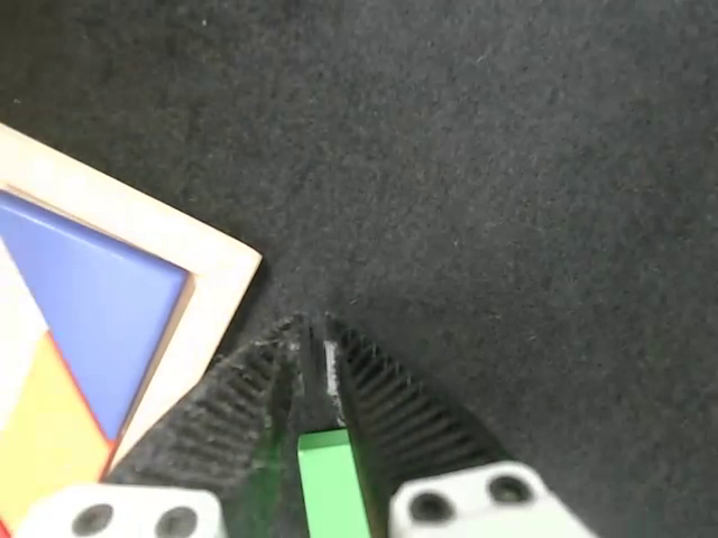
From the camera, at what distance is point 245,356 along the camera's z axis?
0.362ft

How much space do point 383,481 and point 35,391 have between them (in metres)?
0.096

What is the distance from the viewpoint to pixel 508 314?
5.36 inches

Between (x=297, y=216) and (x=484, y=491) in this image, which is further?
(x=297, y=216)

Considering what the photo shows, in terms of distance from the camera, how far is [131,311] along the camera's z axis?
0.125 metres

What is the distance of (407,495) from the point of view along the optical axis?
0.076 m

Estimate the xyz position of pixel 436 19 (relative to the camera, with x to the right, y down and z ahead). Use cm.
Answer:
(1.9, -5.6, 11.8)

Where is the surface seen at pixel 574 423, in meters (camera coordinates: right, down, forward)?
(0.063, 0.046, 0.145)

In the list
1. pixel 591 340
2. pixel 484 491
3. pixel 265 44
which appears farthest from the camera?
pixel 591 340

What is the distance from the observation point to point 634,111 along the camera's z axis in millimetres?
125

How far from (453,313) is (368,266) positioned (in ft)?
0.086

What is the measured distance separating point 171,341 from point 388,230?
0.062 m

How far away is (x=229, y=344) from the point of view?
5.33 inches

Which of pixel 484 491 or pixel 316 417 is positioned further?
pixel 316 417

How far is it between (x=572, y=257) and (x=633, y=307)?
2.3 cm

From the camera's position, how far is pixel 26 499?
0.440ft

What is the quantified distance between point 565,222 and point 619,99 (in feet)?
0.104

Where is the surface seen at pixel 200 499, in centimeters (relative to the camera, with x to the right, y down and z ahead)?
(-2.2, 3.5, 7.5)

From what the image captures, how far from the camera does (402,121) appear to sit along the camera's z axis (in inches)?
4.85

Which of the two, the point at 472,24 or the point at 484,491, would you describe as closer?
the point at 484,491

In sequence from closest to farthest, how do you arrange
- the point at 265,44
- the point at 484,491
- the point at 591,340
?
the point at 484,491 → the point at 265,44 → the point at 591,340

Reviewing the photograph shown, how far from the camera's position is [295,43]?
118mm
